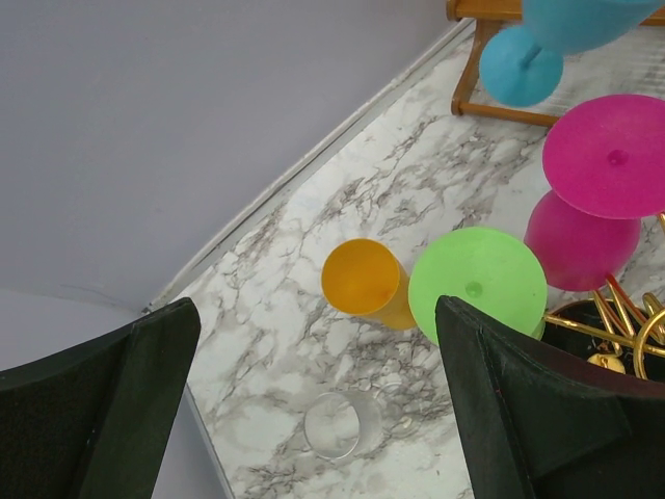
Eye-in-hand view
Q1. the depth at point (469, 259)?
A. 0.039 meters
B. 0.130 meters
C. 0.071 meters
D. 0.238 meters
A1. D

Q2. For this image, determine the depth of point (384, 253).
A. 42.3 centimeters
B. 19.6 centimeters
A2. A

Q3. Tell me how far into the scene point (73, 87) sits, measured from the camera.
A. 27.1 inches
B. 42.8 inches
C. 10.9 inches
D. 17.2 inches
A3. D

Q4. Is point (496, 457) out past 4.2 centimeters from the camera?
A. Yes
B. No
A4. A

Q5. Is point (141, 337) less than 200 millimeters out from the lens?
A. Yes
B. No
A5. A

